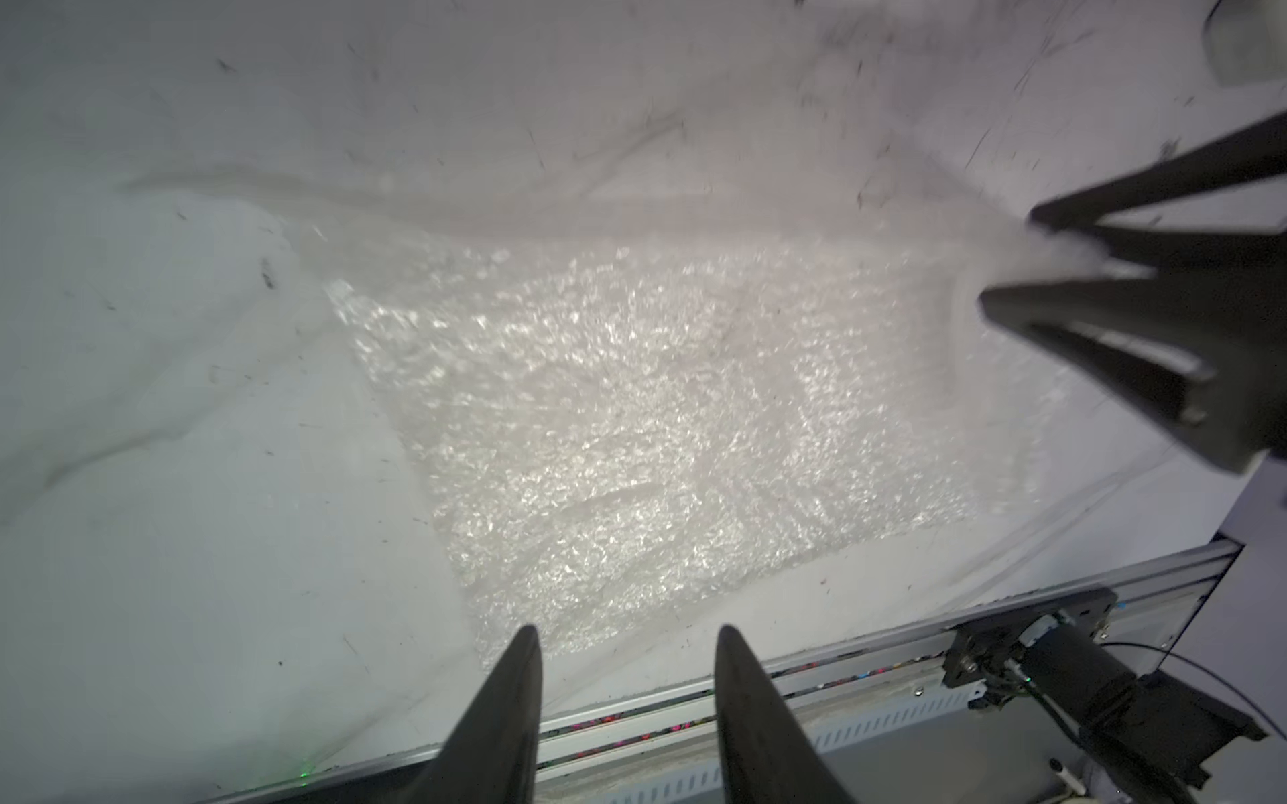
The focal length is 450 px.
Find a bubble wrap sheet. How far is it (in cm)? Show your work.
Pixel: (676, 411)
Endpoints: (688, 236), (688, 603)
Span in pixels = 603 - 236 = 367 px
Actual span ~ 20.6 cm
Distance from the camera = focal length * actual span / span in pixels = 450 * 20.6 / 367 = 25.3 cm
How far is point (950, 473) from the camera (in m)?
0.308
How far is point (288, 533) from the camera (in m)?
0.204
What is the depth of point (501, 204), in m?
0.180
